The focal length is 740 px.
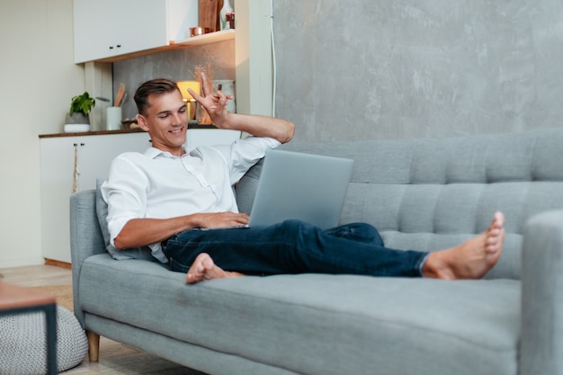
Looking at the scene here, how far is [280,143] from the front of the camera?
3.08 m

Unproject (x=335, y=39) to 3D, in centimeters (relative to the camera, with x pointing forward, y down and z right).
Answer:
(385, -78, 28)

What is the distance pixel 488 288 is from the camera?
1.80 metres

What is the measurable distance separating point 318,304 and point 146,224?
37.9 inches

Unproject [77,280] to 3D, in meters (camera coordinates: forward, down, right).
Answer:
(2.81, 0.35, -0.78)

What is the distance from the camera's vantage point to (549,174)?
2.17 metres

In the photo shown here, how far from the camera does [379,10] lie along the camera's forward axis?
3.62m

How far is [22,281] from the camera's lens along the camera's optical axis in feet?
16.1

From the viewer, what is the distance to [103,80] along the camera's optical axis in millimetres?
5812

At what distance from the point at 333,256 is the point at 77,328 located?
120 centimetres

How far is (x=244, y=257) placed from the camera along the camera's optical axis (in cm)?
228

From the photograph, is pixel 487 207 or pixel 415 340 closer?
pixel 415 340

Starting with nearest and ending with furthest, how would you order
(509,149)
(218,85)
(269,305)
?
(269,305)
(509,149)
(218,85)

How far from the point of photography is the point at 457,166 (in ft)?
7.84

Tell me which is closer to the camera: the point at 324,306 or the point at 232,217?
the point at 324,306

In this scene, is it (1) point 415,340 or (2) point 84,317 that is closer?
(1) point 415,340

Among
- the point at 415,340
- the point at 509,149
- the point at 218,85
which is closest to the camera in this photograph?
the point at 415,340

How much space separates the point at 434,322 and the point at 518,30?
1.91 metres

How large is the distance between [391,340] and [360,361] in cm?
11

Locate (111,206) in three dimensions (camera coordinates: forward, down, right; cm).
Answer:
(266, 7, -62)

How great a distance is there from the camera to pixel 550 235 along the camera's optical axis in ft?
4.45

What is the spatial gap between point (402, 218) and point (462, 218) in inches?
9.2

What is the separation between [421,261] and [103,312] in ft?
4.14
